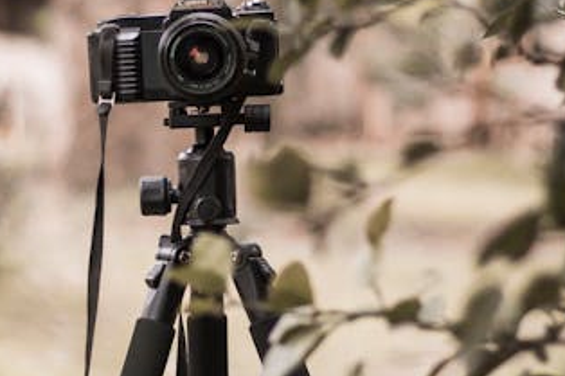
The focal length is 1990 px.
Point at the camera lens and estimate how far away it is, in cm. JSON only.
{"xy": [200, 56], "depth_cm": 146.1}
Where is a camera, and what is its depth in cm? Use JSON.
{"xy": [188, 53], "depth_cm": 146.0}
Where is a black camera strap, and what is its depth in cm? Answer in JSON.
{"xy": [92, 313], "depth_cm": 142.1}
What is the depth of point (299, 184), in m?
1.002
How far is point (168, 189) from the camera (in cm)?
148.9
